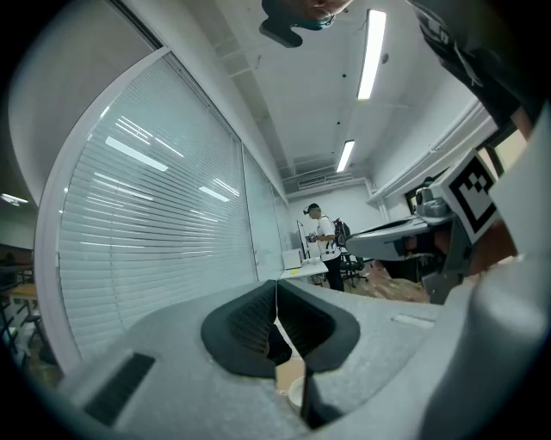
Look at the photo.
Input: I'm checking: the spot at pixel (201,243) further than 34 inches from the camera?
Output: no
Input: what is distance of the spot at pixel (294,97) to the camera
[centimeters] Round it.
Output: roughly 168 centimeters
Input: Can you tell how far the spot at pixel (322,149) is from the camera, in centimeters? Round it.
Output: roughly 312 centimeters
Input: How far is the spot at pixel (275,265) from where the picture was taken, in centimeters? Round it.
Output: roughly 159 centimeters
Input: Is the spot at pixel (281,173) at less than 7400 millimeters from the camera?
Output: yes
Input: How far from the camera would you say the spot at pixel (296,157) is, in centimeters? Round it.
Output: roughly 330 centimeters
